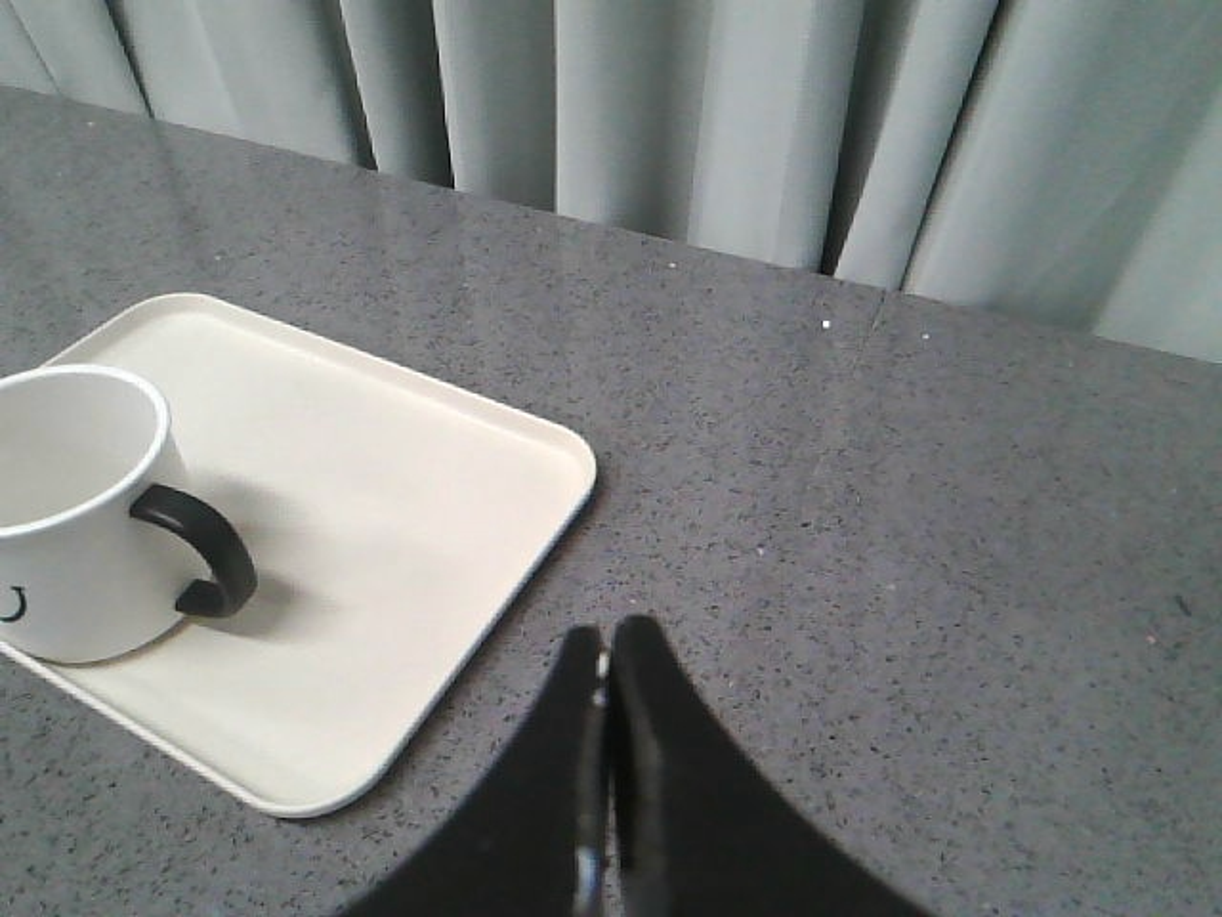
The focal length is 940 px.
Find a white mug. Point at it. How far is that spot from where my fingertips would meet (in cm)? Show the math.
Where the fingertips would meet: at (629, 694), depth ≈ 11.7 cm
White mug: at (96, 581), depth ≈ 35.2 cm
Ahead = object depth - fingertip depth = 35.2 - 11.7 = 23.5 cm
Right of the fingertips ≈ -19.2 cm
Down from the fingertips ≈ 2.2 cm
Total distance = √(ahead² + right² + down²) = √(23.5² + (-19.2)² + 2.2²) = 30.4 cm
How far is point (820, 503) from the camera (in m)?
0.458
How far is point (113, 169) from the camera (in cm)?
69.4
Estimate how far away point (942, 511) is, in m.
0.454
